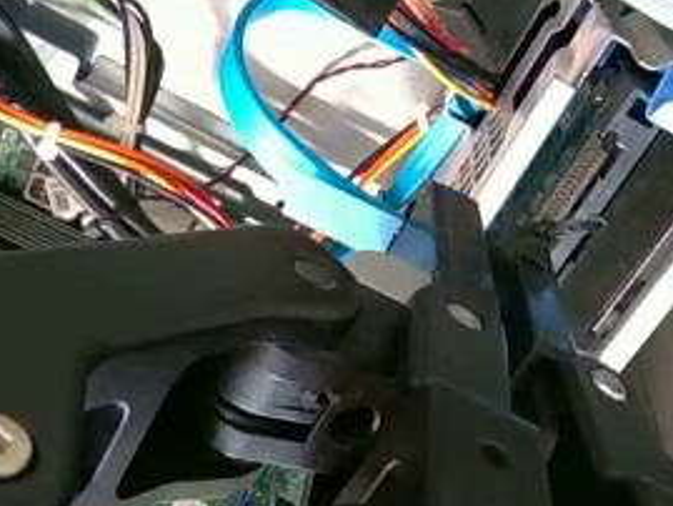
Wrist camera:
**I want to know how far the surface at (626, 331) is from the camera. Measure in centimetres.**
19.6 centimetres

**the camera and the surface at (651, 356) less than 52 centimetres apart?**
yes

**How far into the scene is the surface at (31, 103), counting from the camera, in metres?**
0.248 metres

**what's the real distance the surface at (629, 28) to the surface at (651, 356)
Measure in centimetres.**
17.1 centimetres

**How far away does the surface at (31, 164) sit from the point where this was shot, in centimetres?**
34.9 centimetres

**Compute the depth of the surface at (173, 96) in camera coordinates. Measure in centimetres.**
35.0 centimetres

